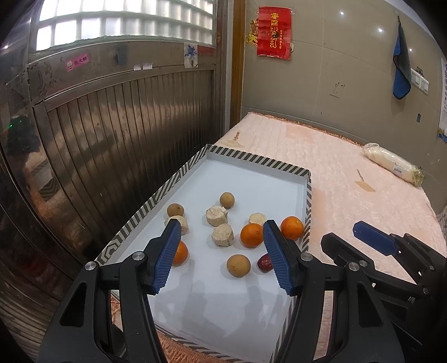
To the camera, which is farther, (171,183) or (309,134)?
(309,134)

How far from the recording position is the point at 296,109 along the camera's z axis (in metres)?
0.737

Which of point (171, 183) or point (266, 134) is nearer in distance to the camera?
point (171, 183)

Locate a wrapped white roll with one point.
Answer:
[391,163]

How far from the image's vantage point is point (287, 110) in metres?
0.760

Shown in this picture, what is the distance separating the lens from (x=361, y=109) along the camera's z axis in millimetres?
572

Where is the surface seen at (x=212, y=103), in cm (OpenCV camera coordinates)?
(-3.8, -33.0, 65.9)

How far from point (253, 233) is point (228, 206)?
73 mm

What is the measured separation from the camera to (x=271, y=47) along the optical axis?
593 mm

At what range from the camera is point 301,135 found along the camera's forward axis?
0.537m

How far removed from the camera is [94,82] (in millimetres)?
203

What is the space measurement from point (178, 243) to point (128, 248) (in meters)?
0.145

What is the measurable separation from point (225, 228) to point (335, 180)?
0.983 feet

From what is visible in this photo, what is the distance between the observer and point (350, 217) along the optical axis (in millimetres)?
257

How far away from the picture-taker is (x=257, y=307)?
0.506ft

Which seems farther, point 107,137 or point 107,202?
point 107,202

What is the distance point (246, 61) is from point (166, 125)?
0.567 m

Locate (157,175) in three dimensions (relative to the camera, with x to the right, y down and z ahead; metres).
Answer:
(-0.188, -0.020, 0.488)

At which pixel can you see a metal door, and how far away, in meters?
(125, 125), 0.322 meters
